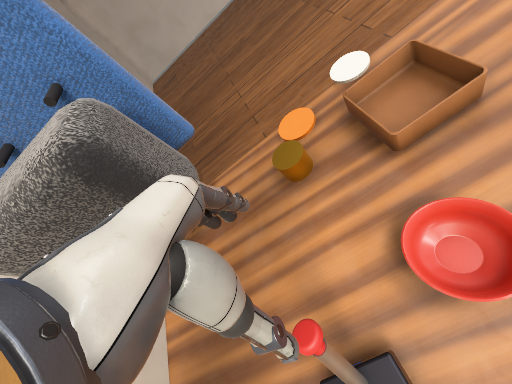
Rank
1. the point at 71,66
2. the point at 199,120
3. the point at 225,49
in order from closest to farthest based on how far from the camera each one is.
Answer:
the point at 71,66, the point at 199,120, the point at 225,49

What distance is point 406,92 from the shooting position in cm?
40.6

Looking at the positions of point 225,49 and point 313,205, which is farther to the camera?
point 225,49

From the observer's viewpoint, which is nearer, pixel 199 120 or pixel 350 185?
pixel 350 185

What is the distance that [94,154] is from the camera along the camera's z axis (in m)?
0.358

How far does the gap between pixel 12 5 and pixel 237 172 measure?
48.6 centimetres

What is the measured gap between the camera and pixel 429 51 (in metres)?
0.374

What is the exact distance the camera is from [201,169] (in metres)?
2.019

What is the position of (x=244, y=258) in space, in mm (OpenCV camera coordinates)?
(-22, 129, 454)

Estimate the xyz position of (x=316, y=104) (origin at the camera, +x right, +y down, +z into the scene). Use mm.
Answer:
(134, -194, 520)

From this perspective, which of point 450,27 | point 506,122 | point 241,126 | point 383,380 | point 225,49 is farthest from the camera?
point 225,49

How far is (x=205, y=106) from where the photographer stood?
8.068ft

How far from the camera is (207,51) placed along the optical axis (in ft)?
10.057

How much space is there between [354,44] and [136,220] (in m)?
1.996

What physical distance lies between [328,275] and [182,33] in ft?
13.727

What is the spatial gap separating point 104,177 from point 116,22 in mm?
3968

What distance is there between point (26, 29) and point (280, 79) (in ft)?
5.752

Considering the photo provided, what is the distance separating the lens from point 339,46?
5.597ft

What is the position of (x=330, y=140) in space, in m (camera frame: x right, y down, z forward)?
(0.146, -0.101, 0.459)

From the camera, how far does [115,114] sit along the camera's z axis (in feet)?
1.460

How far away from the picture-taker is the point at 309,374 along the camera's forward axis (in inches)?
12.50

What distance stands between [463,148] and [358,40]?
1.685 metres

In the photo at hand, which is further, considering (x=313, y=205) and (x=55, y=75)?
(x=55, y=75)
